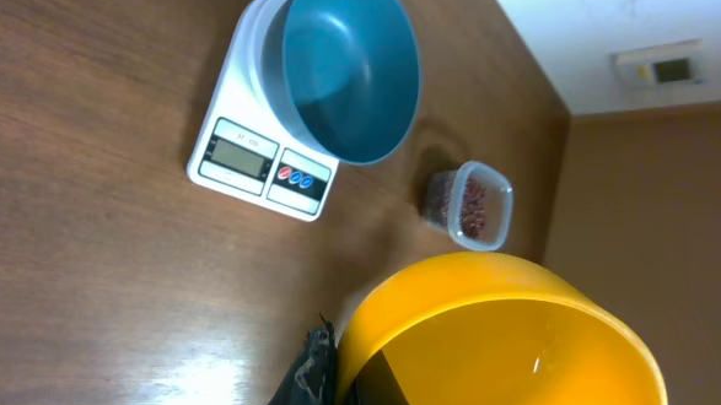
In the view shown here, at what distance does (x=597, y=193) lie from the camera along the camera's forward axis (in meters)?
0.96

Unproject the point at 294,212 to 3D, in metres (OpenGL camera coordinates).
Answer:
(-0.071, -0.011, -0.422)

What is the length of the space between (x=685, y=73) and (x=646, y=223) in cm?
31.1

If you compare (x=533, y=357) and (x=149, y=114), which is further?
(x=149, y=114)

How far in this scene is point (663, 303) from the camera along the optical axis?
2.652ft

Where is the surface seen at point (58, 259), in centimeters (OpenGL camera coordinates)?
(-22.6, -4.3, -28.8)

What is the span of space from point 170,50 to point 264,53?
0.269ft

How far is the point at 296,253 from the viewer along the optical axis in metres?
0.45

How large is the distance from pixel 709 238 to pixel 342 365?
1001mm

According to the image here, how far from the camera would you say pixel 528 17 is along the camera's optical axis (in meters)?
0.74

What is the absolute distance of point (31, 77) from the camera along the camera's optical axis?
0.27 meters

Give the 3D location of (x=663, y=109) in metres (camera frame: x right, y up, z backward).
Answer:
(0.691, 0.211, -0.922)

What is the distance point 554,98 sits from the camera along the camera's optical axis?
3.108 ft

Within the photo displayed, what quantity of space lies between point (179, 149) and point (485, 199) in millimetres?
481

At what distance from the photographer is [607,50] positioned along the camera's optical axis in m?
0.78

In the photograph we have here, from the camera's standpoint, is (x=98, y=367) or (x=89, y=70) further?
(x=98, y=367)

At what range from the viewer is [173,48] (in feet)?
1.10

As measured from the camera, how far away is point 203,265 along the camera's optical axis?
37.0cm

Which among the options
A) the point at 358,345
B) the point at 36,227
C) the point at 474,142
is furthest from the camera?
the point at 474,142

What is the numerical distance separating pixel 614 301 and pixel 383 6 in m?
0.82

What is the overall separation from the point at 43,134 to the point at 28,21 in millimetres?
76

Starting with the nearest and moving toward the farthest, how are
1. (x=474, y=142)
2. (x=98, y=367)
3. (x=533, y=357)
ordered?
1. (x=533, y=357)
2. (x=98, y=367)
3. (x=474, y=142)

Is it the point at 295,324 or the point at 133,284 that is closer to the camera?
the point at 133,284
